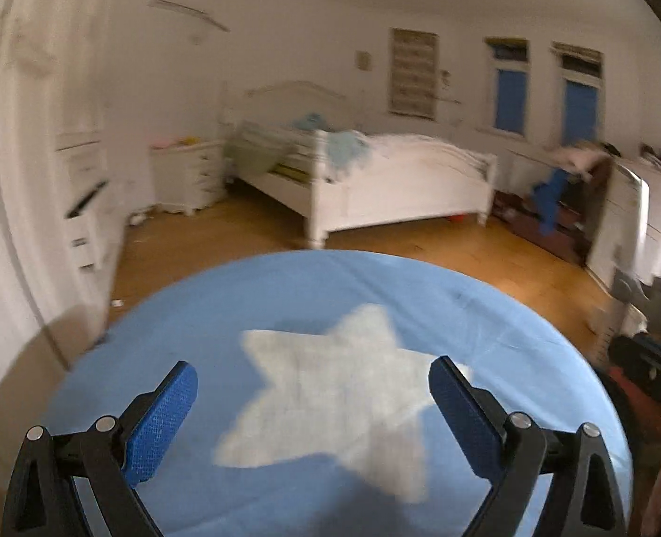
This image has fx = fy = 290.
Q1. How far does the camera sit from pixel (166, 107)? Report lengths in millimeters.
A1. 2111

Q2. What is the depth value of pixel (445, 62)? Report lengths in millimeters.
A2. 3130

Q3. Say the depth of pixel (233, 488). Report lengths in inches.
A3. 5.4

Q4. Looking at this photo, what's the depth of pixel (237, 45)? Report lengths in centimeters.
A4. 245.2

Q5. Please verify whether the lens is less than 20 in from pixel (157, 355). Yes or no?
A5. yes

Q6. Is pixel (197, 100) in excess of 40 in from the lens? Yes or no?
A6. yes

